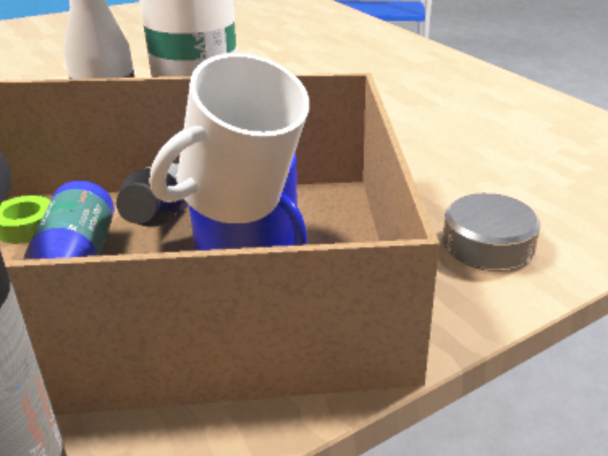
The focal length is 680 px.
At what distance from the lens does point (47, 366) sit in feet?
1.440

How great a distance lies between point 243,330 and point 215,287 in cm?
3.8

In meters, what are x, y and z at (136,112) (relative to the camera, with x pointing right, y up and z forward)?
(-0.157, 0.110, 0.664)

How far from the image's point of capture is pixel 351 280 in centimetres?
41.7

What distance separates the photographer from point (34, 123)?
66.5 centimetres

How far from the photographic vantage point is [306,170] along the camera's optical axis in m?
0.706

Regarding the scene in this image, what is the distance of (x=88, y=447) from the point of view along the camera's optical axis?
0.438m

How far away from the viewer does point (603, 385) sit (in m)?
1.484

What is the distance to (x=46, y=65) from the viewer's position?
1.041 m

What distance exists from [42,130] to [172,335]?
329 mm

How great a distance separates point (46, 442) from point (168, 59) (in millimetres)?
407

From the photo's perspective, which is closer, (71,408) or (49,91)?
(71,408)

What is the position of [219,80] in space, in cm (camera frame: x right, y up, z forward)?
(-5.8, 10.3, 48.1)

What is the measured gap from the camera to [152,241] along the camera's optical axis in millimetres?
629

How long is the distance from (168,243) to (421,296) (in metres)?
0.280
